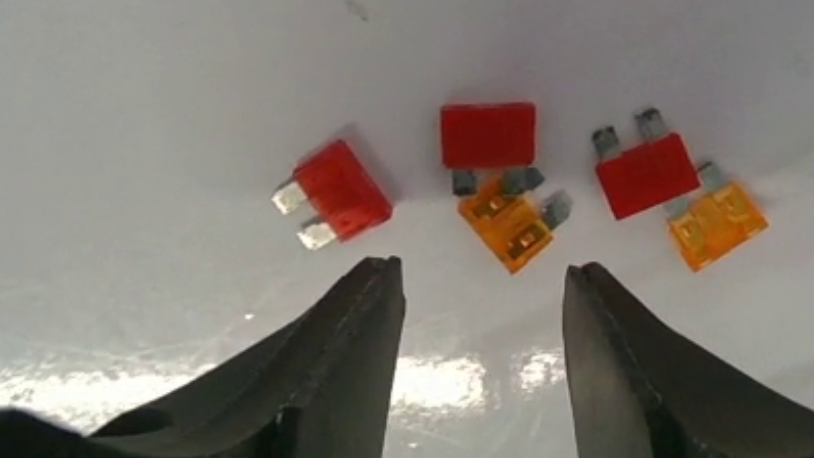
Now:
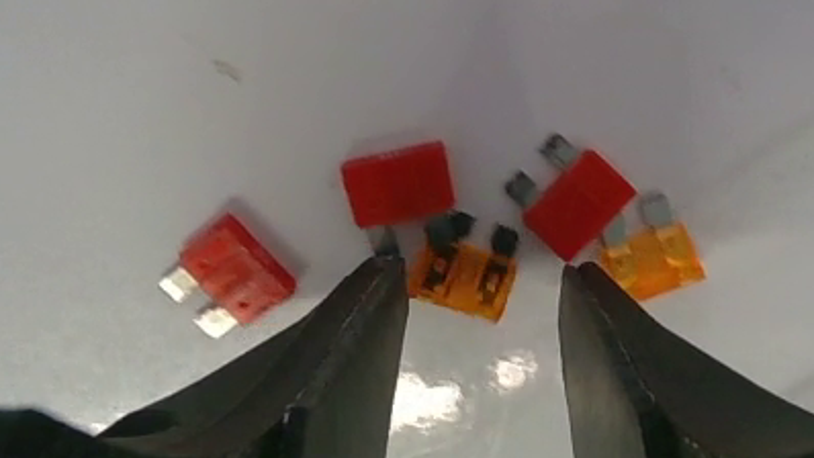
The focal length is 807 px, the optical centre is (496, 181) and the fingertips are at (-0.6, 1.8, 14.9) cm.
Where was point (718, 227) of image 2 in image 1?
[777, 201]
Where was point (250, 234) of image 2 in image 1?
[357, 160]
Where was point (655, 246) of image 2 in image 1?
[714, 208]
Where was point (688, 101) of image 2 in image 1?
[758, 85]
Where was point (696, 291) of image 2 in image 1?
[758, 246]
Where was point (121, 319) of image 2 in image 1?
[235, 224]
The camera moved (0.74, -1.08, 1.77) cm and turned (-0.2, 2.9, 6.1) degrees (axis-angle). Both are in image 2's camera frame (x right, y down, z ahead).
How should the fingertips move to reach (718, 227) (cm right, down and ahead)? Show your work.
Same point in image 1: (777, 201)
Lens distortion: small
Corrected for the turn = (777, 201) rotated by (0.2, -2.9, -6.1) degrees = (732, 171)
Shift in y = 171 - 227 = -56 px
Pixels from centre = 171 - 181 = -10 px
Depth = (focal length × move down - pixels from centre × move ahead) / shift = (807 × (-1.08) - (-10) × 1.77) / (-56) = (-871.56 - (-17.7)) / (-56) = -853.86 / (-56) = 15.2 cm
Right of the camera = (x - centre x) × depth / focal length = (718 - 496) × 15.2 / 807 = 4.2 cm
Down from the camera = (y - centre y) × depth / focal length = (227 - 181) × 15.2 / 807 = 0.9 cm
From the fingertips = (right, down, depth) - fingertips = (4.2, 0.9, 15.2) - (-0.6, 1.8, 14.9) = (4.8, -0.9, 0.3) cm
If I closed now, would that point be between the fingertips? maybe
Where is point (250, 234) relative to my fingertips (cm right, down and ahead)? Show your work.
Same point in image 1: (357, 160)
Lens distortion: small
Corrected for the turn = (357, 160) rotated by (0.2, -2.9, -6.1) degrees = (313, 174)
Shift in x = 313 - 250 = 63 px
Pixels from centre = 313 - 496 = -183 px
Depth = (focal length × move right - pixels from centre × move ahead) / shift = (807 × 0.74 - (-183) × 1.77) / 63 = (597.18 - (-323.91)) / 63 = 921.09 / 63 = 14.6 cm
Right of the camera = (x - centre x) × depth / focal length = (250 - 496) × 14.6 / 807 = -4.5 cm
Down from the camera = (y - centre y) × depth / focal length = (234 - 181) × 14.6 / 807 = 1.0 cm
From the fingertips = (right, down, depth) - fingertips = (-4.5, 1.0, 14.6) - (-0.6, 1.8, 14.9) = (-3.9, -0.8, -0.3) cm
If I closed now, would that point be between the fingertips? maybe
